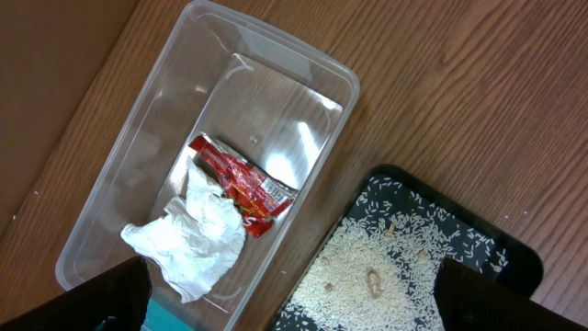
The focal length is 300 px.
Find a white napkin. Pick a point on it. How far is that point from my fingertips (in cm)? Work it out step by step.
Where the fingertips would meet: at (290, 273), depth ≈ 9.5 cm
White napkin: at (198, 229), depth ≈ 33.4 cm
Forward = object depth - fingertip depth = 33.4 - 9.5 = 23.9 cm
Right of the fingertips ≈ -10.4 cm
Down from the fingertips ≈ 3.9 cm
Total distance = √(forward² + right² + down²) = √(23.9² + (-10.4)² + 3.9²) = 26.4 cm
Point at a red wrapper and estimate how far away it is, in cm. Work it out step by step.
Position in the image: (244, 184)
Opposite edges: (193, 142), (278, 216)
Span in pixels = √((278 - 193)² + (216 - 142)²) = 113 px
Real span ≈ 12.5 cm
Distance = focal length × real span / span in pixels = 300 × 12.5 / 113 = 33.2 cm
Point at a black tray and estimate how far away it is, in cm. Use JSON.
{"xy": [505, 248], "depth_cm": 30.8}
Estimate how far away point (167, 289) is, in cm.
35.8
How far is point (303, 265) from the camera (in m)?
0.35
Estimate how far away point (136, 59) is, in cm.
38.8
